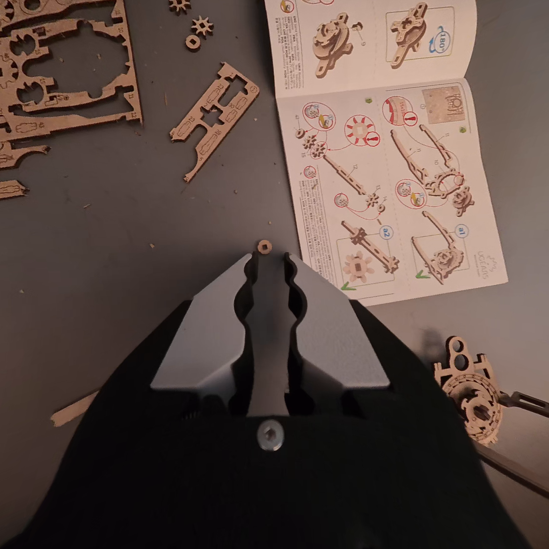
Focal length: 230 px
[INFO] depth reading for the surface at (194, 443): 0.049 meters
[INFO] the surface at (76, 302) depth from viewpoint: 0.148 meters
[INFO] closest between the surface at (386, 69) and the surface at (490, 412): the surface at (490, 412)
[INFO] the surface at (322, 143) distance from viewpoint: 0.162 meters
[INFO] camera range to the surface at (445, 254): 0.163 meters
